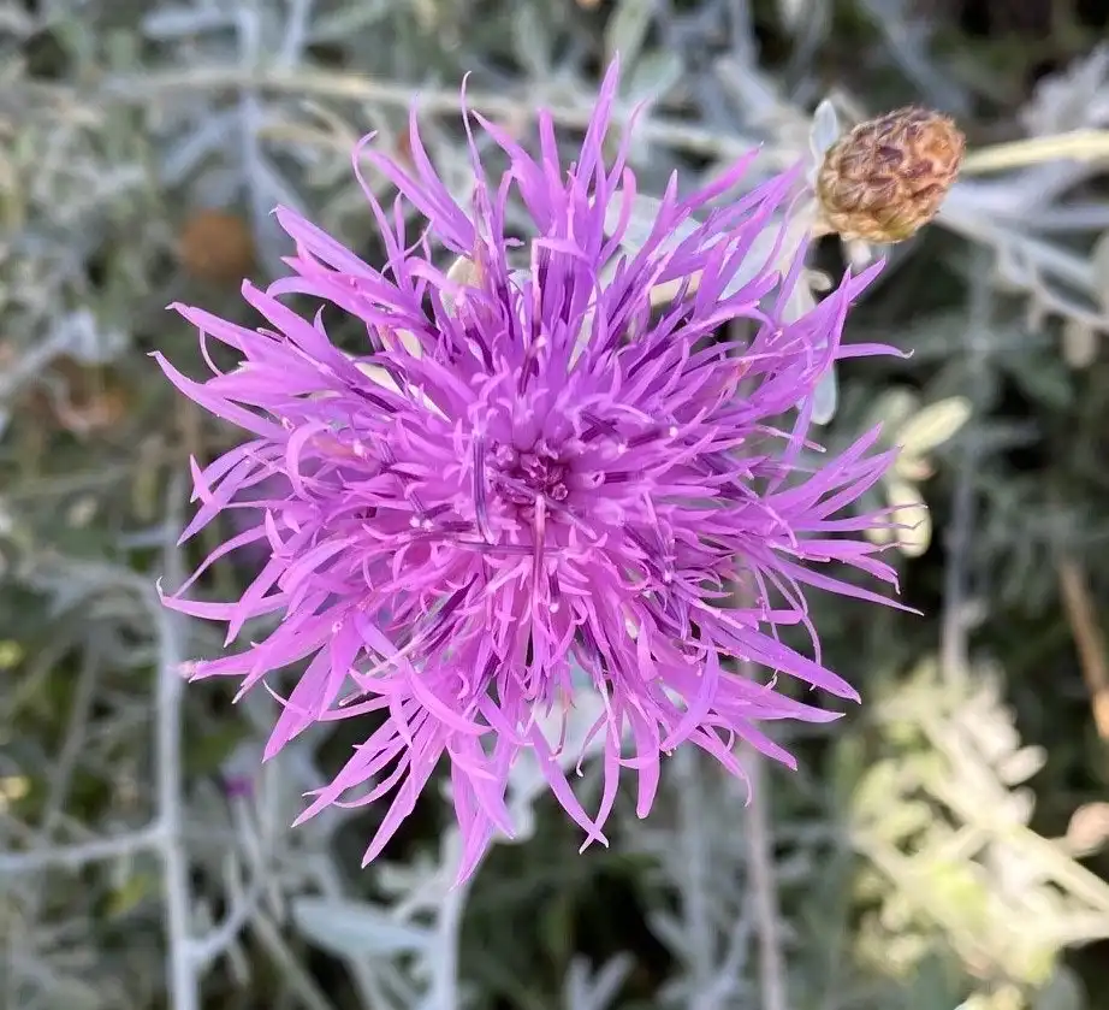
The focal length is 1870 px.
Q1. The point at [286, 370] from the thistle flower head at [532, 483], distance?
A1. 1.8 centimetres.

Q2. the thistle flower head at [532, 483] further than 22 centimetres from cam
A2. No.

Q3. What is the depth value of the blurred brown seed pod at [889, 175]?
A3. 12.9 centimetres.

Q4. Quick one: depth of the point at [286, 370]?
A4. 12.4 centimetres.

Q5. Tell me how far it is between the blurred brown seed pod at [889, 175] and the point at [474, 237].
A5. 2.9 centimetres.

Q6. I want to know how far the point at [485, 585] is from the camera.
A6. 12.5 centimetres.

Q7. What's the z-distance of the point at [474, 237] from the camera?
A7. 12.6 centimetres.

